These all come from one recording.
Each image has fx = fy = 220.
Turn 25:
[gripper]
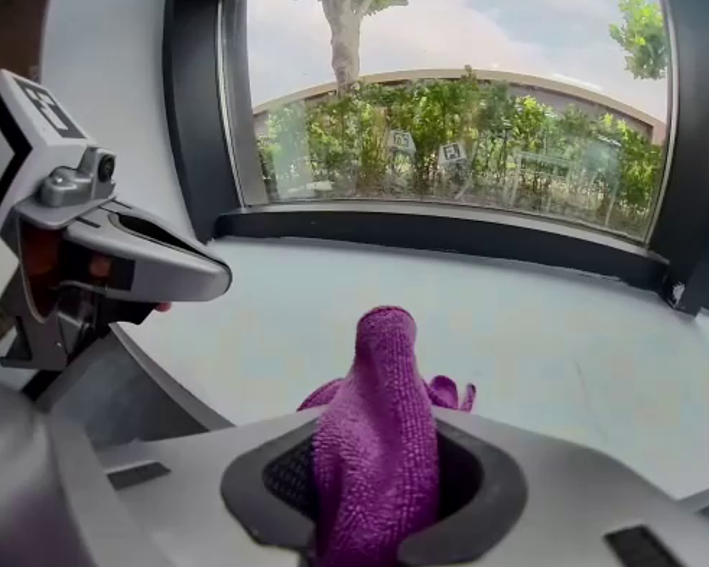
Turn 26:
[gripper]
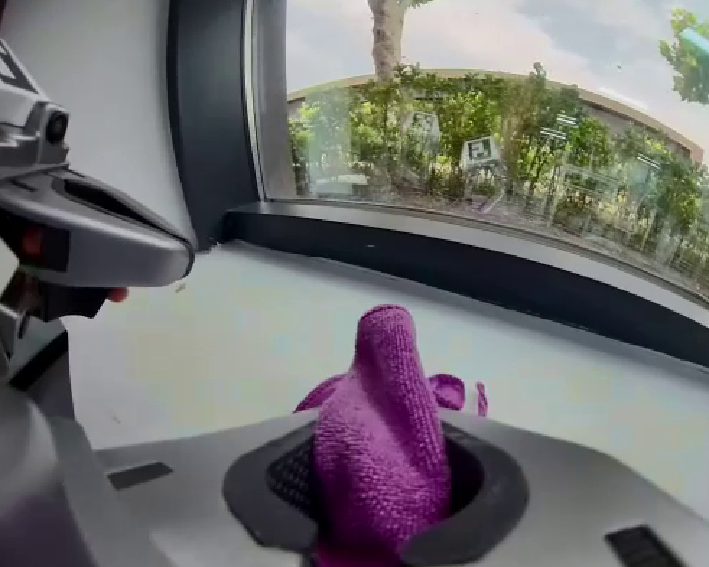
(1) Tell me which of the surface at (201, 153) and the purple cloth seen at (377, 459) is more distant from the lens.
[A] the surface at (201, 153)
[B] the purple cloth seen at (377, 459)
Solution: A
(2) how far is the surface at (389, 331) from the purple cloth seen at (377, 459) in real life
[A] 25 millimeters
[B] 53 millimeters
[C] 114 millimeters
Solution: B
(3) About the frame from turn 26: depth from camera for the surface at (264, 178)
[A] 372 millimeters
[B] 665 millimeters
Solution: A
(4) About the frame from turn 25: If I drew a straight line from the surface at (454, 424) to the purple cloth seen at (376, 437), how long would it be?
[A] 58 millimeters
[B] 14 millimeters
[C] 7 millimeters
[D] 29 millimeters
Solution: D
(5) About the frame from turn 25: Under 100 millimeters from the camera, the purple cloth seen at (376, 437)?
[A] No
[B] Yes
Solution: B
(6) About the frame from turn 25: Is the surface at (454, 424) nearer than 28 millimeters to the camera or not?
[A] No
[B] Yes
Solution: A
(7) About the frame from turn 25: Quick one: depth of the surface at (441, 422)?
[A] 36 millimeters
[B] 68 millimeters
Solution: B
